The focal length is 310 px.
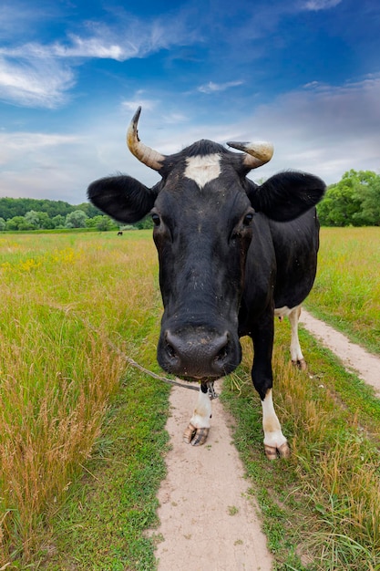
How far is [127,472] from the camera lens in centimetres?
289

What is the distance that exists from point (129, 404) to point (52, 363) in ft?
3.45

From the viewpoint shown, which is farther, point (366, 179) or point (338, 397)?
point (366, 179)

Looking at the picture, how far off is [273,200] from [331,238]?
71.0 feet

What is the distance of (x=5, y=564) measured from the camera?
6.48 feet

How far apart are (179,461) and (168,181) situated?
2.65m

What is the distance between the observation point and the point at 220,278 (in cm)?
223

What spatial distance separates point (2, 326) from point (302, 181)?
424 cm

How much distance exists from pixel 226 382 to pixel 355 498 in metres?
2.37

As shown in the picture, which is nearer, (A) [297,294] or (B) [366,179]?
(A) [297,294]

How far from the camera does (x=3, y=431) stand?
100 inches

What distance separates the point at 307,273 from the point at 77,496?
14.1 ft

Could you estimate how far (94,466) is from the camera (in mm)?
2949

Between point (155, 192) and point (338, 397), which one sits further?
point (338, 397)

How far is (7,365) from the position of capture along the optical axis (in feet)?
10.6

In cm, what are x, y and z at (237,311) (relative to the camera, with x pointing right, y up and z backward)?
(36, -20, -240)

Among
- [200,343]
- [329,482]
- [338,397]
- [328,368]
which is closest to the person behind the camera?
[200,343]

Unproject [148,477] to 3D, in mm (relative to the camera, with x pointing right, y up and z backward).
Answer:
(-379, -1732, -2840)

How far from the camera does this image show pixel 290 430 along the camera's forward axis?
3402 millimetres

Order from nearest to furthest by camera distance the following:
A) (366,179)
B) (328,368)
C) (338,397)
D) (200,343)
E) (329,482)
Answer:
(200,343) < (329,482) < (338,397) < (328,368) < (366,179)

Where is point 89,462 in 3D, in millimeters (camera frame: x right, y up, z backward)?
(-946, -1672, -2967)

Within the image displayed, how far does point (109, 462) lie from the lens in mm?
3016

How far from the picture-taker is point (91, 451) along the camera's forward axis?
3.02 m
